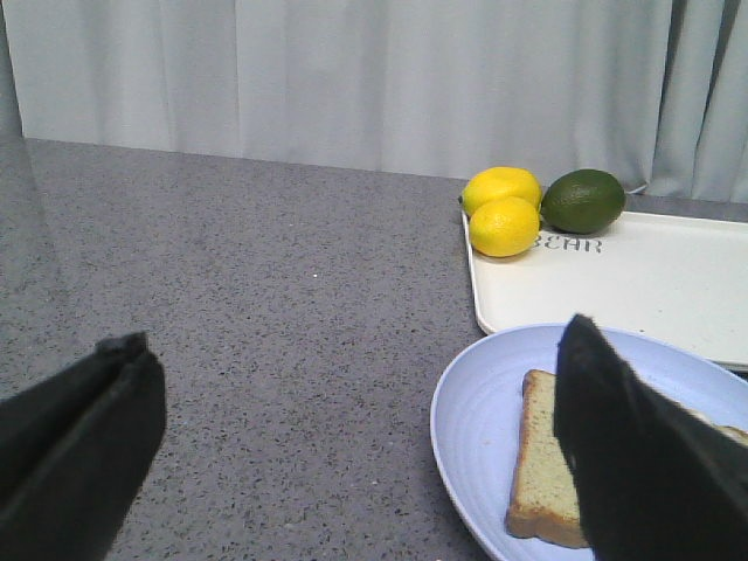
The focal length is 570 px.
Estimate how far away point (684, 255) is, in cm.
59.0
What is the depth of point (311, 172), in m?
0.734
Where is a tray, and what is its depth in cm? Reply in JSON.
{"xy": [655, 282], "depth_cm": 53.8}
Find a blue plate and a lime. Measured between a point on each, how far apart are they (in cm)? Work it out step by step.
Blue plate: at (468, 409), depth ≈ 36.1 cm
Lime: at (583, 199), depth ≈ 58.5 cm
Difference across the image ≈ 21.7 cm
Depth difference = 58.5 - 36.1 = 22.4 cm
Distance = √(difference across the image² + depth difference²) = √(21.7² + 22.4²) = 31.2 cm
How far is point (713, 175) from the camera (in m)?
0.733
